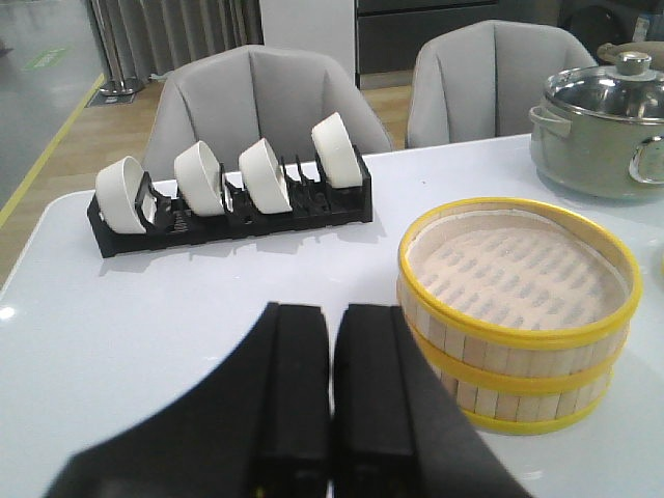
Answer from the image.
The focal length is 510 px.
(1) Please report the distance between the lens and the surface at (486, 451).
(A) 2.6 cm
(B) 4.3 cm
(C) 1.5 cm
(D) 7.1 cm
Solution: D
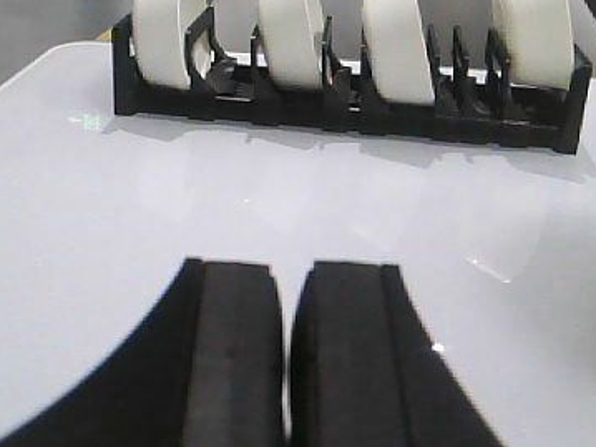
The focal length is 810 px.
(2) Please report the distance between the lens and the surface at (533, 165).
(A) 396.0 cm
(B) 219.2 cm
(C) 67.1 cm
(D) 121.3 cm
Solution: C
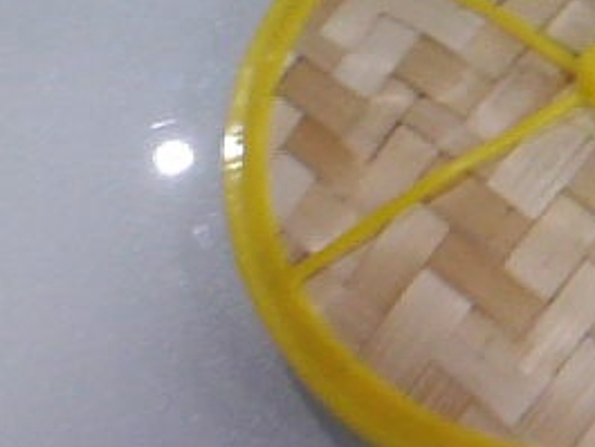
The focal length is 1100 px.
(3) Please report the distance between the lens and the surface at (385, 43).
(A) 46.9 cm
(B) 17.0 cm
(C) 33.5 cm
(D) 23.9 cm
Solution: C
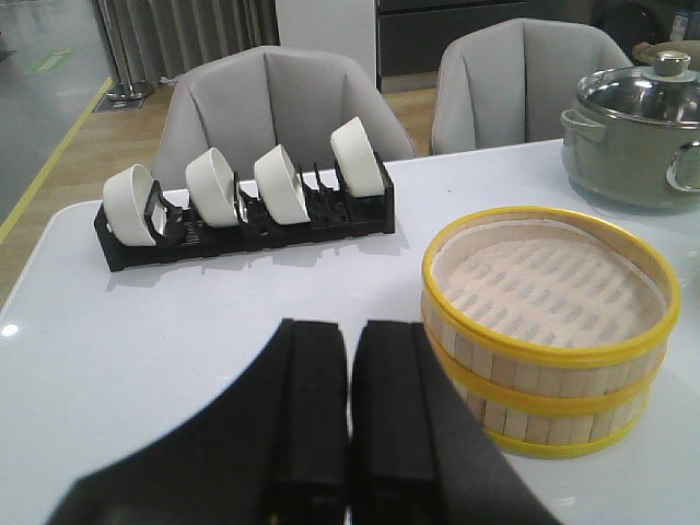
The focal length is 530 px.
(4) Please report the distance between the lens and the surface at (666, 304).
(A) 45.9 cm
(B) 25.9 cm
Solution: A
